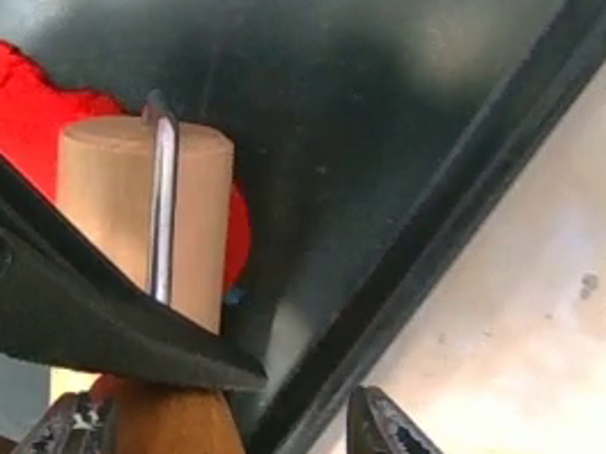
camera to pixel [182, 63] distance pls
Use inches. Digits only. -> 10.0
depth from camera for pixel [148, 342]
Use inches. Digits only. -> 6.2
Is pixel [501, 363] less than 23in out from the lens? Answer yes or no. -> yes
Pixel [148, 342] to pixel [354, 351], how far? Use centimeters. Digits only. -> 8.1
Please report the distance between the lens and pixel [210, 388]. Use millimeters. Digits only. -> 174
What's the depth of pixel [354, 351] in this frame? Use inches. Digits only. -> 9.0
